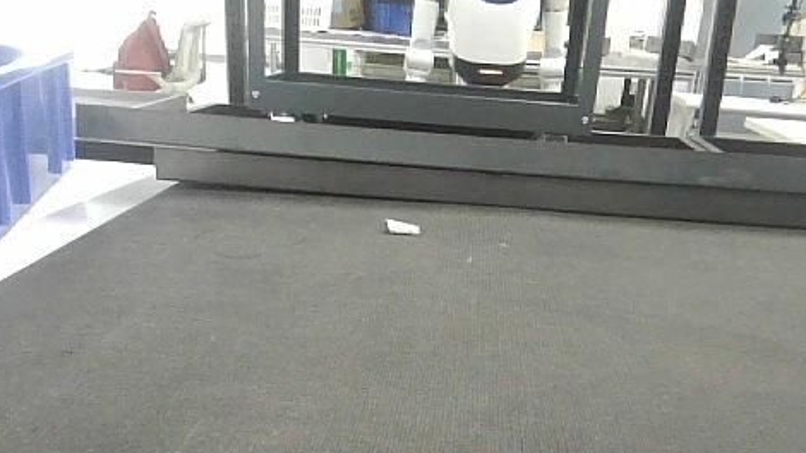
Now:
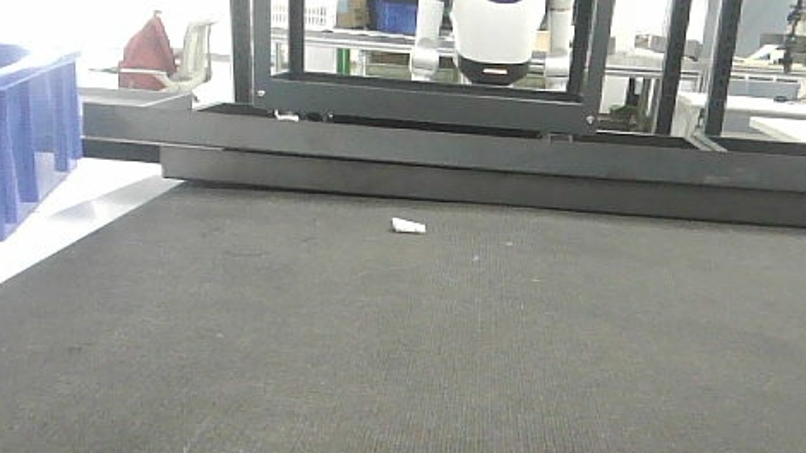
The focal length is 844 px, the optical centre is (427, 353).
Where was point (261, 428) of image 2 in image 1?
[253, 431]
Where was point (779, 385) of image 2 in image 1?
[773, 386]
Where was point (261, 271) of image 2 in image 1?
[254, 273]
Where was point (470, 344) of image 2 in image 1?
[464, 346]
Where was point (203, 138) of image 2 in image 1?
[196, 139]
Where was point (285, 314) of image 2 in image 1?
[278, 317]
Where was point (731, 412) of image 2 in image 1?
[725, 414]
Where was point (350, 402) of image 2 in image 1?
[343, 405]
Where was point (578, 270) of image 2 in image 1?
[573, 271]
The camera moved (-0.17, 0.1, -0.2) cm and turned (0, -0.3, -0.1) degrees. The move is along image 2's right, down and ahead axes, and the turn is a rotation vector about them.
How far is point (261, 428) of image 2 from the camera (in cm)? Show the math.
In image 1: (253, 431)
Lens distortion: small
Without the rotation = (253, 431) rotated by (0, 0.3, 0.1) degrees = (257, 431)
Shift in x = 257 − 261 = -4 px, too small to triangulate
Depth by eye ≈ 44.2 cm
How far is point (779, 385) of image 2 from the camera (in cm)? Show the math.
In image 1: (773, 386)
Lens distortion: small
Without the rotation = (773, 386) rotated by (0, 0.3, 0.1) degrees = (778, 387)
Shift in y = 387 − 385 = 2 px, too small to triangulate
Depth by eye ≈ 54.2 cm
